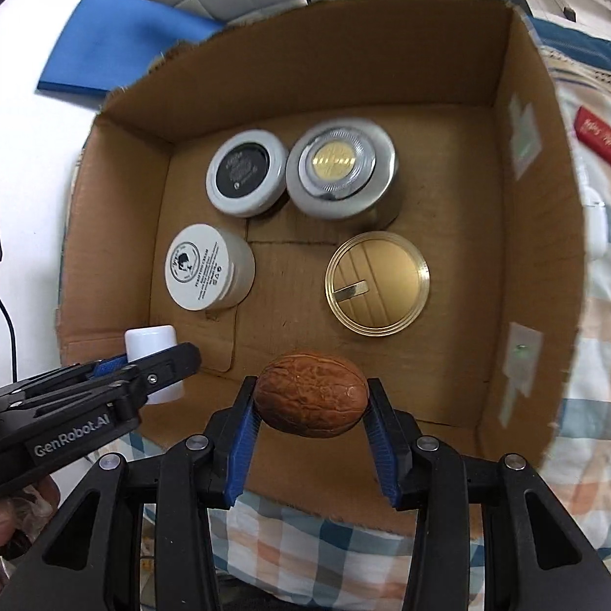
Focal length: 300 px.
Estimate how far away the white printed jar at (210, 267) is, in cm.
22.1
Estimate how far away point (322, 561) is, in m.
0.22
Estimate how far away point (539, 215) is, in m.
0.11
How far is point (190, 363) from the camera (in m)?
0.16
